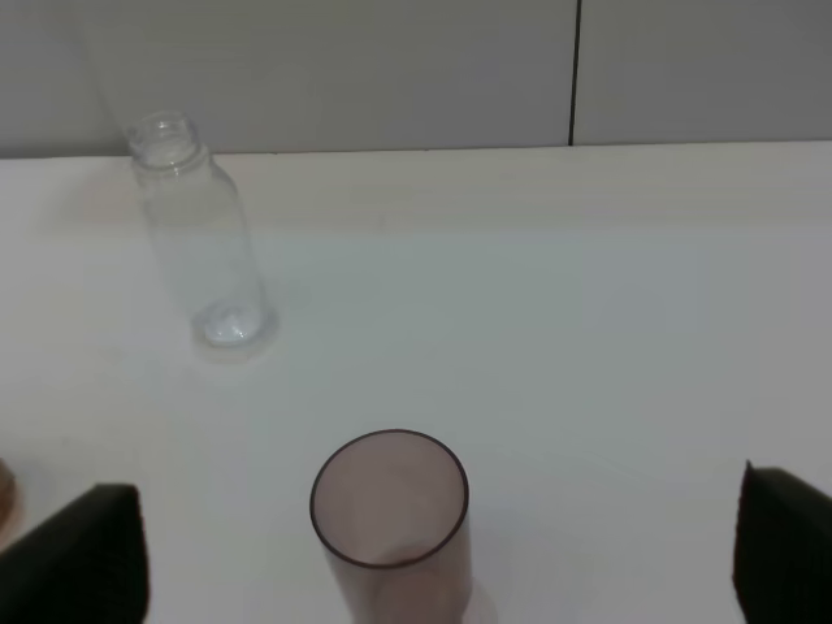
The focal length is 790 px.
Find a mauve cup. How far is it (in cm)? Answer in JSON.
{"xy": [388, 506], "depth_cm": 39.8}
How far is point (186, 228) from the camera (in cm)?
49.3
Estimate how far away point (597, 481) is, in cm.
44.9
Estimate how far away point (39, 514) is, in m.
0.461
